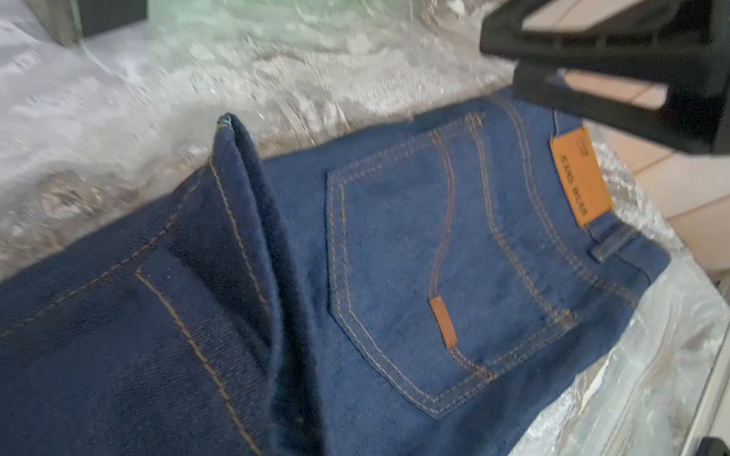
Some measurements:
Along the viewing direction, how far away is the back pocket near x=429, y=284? 26.5 centimetres
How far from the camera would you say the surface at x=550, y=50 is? 15.6 centimetres
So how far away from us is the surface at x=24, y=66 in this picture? 21.8 centimetres
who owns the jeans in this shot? Can't tell who owns them from the photo.
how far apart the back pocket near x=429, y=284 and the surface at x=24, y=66 26.0 centimetres
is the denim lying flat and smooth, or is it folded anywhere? folded over in part
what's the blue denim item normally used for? It's worn as clothing on the lower body.
